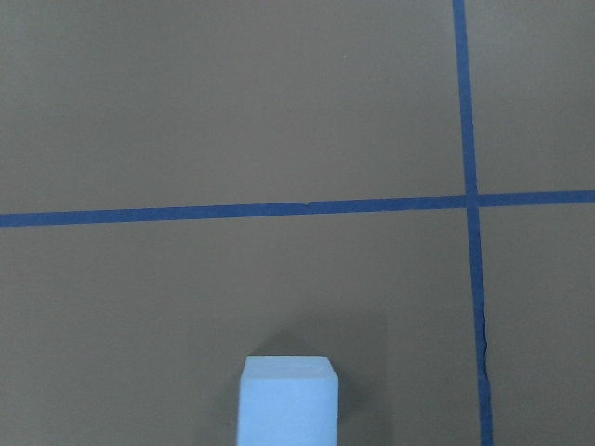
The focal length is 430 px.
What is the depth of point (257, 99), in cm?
34.4
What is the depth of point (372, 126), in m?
0.35
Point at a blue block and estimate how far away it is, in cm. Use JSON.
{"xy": [288, 392], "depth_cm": 25.8}
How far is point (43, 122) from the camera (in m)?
0.33
